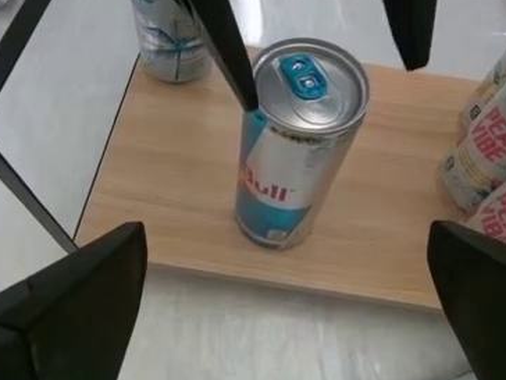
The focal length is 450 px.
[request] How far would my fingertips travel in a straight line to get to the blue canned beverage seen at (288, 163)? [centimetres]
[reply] 9.8 centimetres
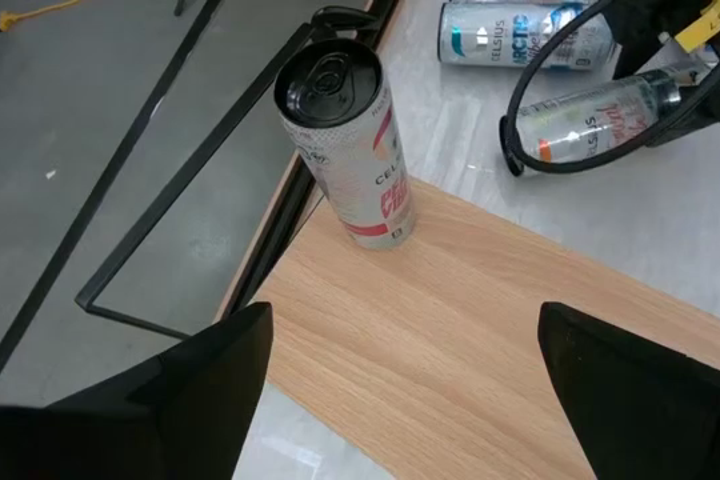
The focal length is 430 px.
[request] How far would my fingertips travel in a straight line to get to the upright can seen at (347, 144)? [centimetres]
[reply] 12.1 centimetres
